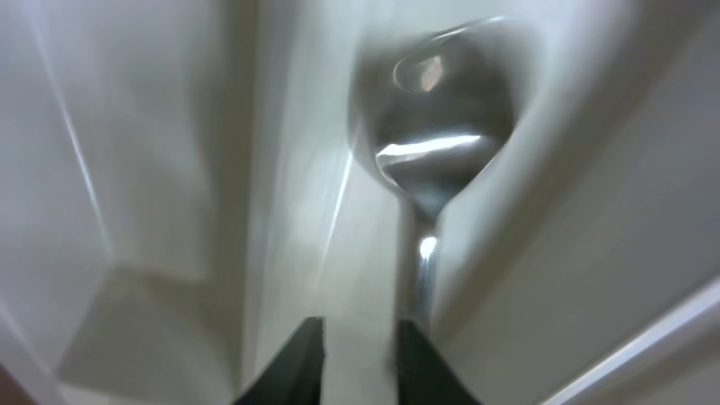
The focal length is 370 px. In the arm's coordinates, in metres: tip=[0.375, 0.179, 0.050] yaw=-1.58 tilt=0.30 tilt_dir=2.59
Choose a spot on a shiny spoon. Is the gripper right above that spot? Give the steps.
Shiny spoon: pixel (443, 124)
Where the gripper would land: (380, 202)
Gap right in the picture: about 0.019 m
Gap up in the picture: about 0.034 m
Picture right, in the arm's axes = (cos(yaw), sin(yaw)) = (cos(-1.58), sin(-1.58)) = (-0.009, -1.000)
Picture up, in the arm's axes = (-sin(yaw), cos(yaw)) = (1.000, -0.009)
Move = gap right * picture right + gap up * picture up = 0.019 * (-0.009, -1.000) + 0.034 * (1.000, -0.009) = (0.034, -0.019) m
New position = tip + move = (0.375, 0.179) + (0.034, -0.019) = (0.409, 0.160) m
Length of the move = sqrt(0.034^2 + (-0.019)^2) = 0.039 m
Lined up (within 0.02 m)? 0.039 >= 0.02, so no
